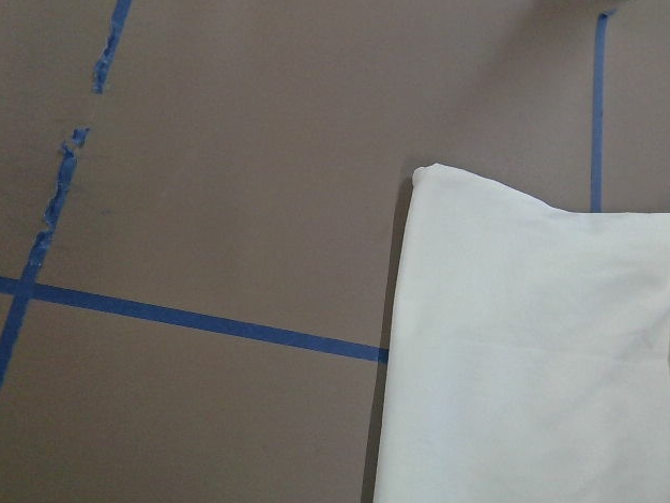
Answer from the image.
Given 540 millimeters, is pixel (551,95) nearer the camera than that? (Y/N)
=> Y
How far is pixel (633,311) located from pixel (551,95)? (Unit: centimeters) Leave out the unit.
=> 19
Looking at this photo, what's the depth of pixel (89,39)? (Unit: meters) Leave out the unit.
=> 0.36
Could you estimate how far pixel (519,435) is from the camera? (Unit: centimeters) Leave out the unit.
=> 35
